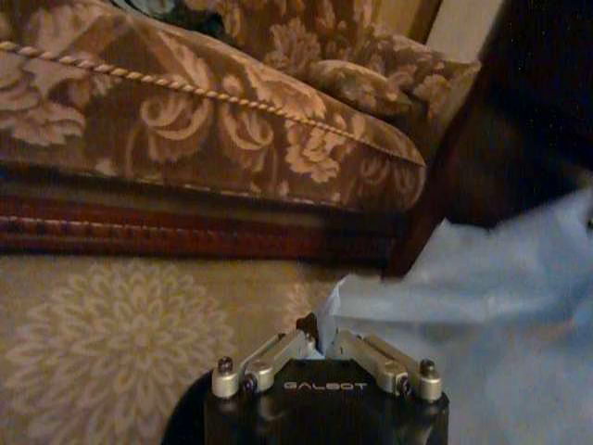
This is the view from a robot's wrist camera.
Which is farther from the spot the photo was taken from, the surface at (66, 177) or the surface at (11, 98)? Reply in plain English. The surface at (66, 177) is deeper.
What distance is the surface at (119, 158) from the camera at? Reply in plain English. It's about 573 mm away.
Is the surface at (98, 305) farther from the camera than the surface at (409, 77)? No
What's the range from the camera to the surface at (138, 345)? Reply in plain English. Looks like 674 mm.
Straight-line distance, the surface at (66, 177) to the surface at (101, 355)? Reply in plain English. Around 288 mm.
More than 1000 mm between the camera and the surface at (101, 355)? No
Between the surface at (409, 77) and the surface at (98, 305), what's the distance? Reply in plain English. Approximately 1266 mm.
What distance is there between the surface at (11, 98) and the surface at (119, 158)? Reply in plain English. It's about 157 mm.
